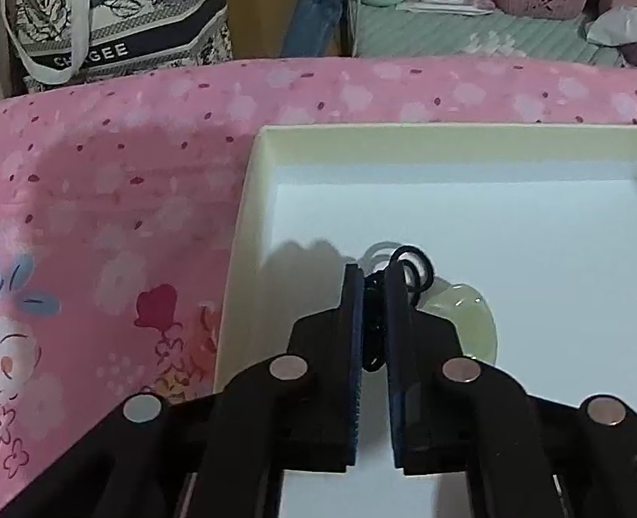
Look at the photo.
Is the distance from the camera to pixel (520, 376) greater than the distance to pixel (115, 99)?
no

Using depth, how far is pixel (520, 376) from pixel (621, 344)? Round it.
about 4cm

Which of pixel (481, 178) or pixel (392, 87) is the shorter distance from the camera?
pixel (481, 178)

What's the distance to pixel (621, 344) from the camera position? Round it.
about 14cm

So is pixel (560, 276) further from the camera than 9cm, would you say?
yes

